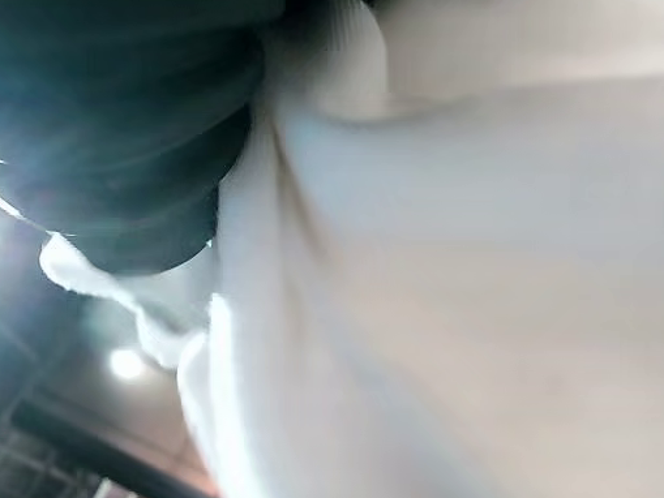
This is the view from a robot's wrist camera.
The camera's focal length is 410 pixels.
Estimate depth: the spot at 539,369. -> Around 3.0 inches
Work out how far the spot at 326,46 is from the camera's viewpoint. -> Around 2.9 inches
Looking at this photo, would you say the spot at 621,204 is nearer to the camera than the spot at 240,460? (yes/no) -> No
